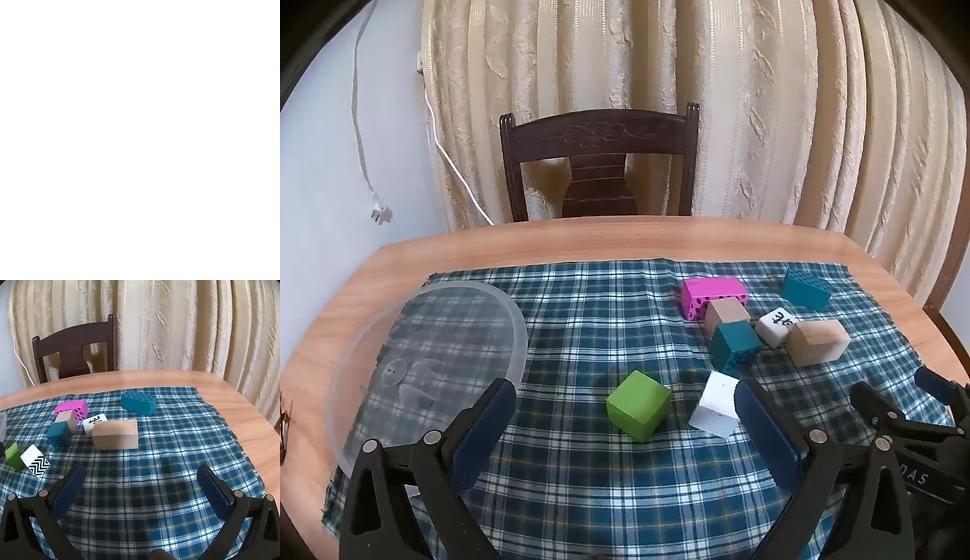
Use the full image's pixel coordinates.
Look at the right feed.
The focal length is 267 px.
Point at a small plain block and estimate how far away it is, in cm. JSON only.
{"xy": [725, 313], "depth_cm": 20.9}
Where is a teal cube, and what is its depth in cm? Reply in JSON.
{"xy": [735, 347], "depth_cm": 18.1}
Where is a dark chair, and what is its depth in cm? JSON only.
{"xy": [599, 160], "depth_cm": 46.1}
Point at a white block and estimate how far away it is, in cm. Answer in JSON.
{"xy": [716, 403], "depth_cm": 14.5}
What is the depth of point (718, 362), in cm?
19.8
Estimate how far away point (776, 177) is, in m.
0.574
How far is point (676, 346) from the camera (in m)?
0.215
